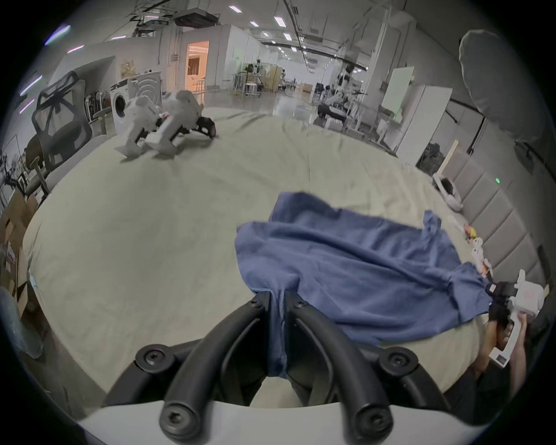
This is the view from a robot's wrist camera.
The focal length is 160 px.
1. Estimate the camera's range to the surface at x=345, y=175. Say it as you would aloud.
seventeen inches
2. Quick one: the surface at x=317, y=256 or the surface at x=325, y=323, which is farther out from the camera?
the surface at x=317, y=256
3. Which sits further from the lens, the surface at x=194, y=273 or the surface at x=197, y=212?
the surface at x=197, y=212
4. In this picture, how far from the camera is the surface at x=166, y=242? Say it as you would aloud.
eight inches
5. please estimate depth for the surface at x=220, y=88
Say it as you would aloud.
one hundred eighty-one inches
